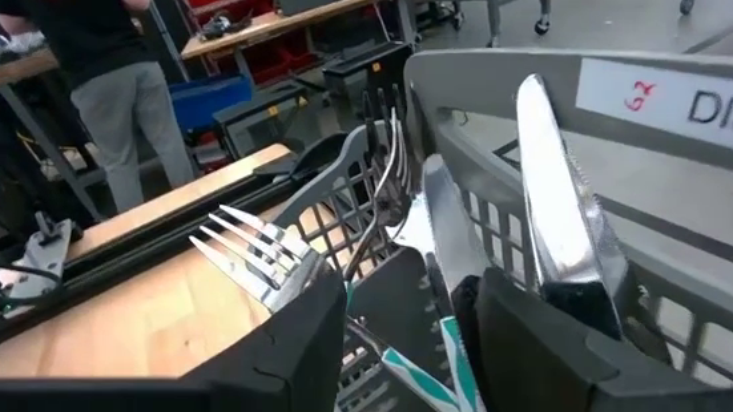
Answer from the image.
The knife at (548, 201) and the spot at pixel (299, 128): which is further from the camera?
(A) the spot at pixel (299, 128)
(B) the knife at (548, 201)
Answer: (A) the spot at pixel (299, 128)
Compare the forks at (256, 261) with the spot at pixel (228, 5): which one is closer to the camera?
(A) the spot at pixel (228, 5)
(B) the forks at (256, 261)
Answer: (B) the forks at (256, 261)
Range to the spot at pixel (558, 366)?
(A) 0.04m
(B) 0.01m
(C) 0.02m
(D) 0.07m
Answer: (D) 0.07m
